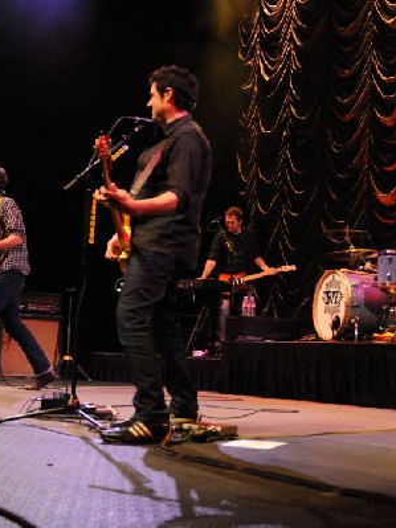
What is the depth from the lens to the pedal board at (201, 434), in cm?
422.3
